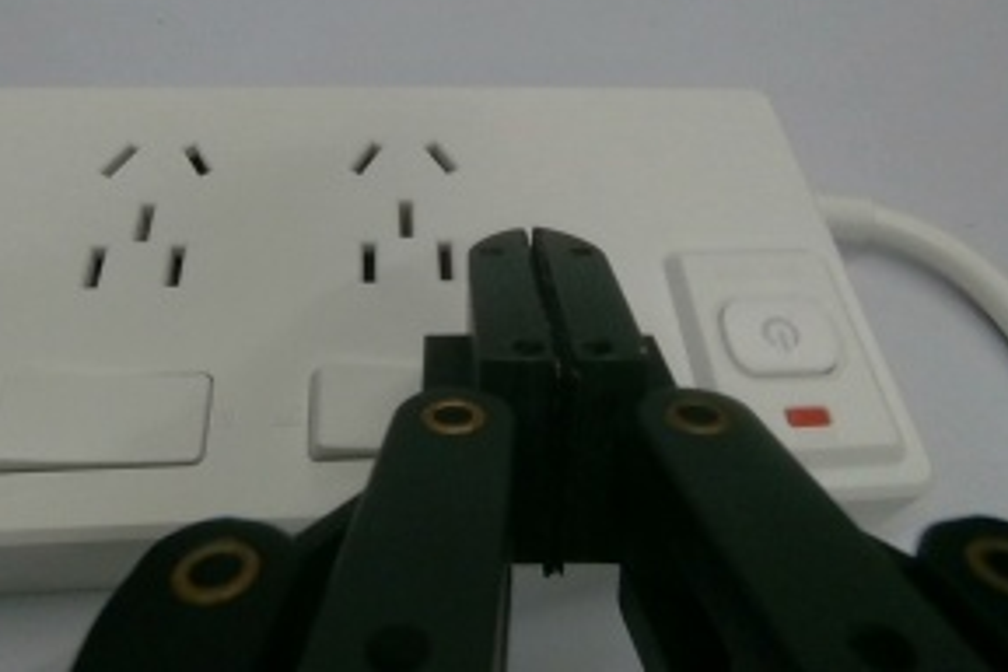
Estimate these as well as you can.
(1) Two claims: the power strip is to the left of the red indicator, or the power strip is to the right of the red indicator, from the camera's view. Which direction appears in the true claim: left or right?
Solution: Left
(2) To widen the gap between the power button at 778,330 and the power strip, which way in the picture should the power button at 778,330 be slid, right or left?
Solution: Right
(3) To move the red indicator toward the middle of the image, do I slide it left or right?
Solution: Left
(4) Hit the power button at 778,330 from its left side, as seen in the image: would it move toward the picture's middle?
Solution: No
